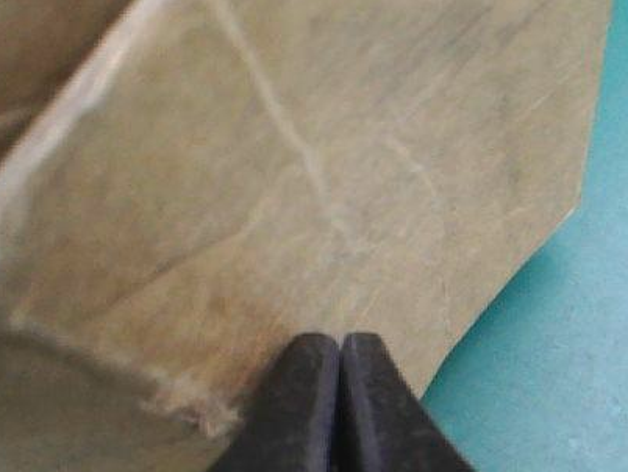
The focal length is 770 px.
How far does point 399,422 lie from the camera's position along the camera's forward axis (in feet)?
0.303

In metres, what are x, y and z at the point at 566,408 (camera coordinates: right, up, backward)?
(0.075, -0.051, -0.233)

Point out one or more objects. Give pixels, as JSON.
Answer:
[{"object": "brown box", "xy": [378, 82]}]

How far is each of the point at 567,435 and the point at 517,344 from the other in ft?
0.096

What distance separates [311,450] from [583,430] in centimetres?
16.8

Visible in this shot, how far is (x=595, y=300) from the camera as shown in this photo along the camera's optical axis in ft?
0.792

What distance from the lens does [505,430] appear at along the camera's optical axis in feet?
0.768

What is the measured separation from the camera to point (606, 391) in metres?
0.232

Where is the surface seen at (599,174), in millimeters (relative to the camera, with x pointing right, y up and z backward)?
(95, 21, -255)

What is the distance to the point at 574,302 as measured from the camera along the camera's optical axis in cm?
24.2

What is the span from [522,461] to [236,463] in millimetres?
167

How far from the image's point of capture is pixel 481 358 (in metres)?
0.244

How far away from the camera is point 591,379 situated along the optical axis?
0.234m

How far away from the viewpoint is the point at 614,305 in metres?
0.240
